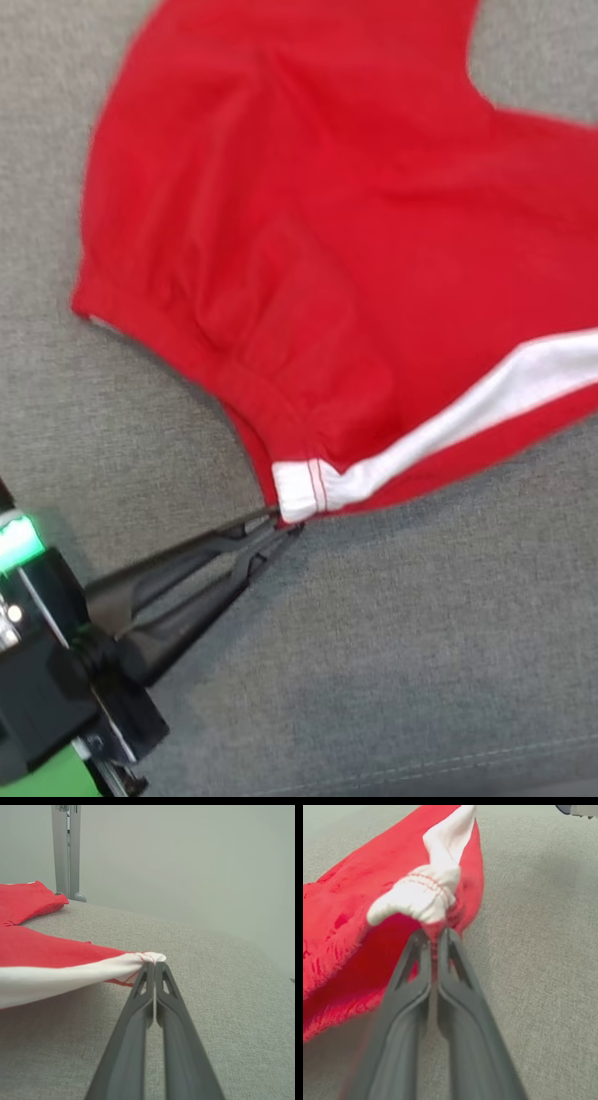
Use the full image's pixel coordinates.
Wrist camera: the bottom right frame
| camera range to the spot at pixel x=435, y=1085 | 0.191 m. |
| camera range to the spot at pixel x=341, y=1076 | 0.190 m. |
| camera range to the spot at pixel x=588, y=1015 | 0.241 m. |
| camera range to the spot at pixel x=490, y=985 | 0.248 m. |
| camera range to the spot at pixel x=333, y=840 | 0.455 m. |
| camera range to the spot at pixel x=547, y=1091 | 0.199 m. |
